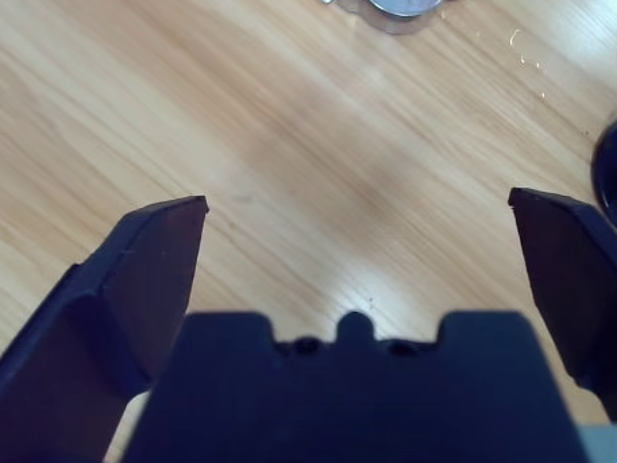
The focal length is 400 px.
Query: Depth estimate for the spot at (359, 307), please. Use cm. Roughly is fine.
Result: 29 cm
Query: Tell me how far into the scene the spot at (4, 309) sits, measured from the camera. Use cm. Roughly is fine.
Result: 29 cm
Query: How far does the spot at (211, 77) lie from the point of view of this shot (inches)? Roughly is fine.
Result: 12 in
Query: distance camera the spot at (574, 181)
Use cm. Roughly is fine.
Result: 29 cm
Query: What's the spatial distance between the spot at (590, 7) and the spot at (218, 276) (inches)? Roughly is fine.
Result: 14 in
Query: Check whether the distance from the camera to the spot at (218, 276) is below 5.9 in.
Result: no
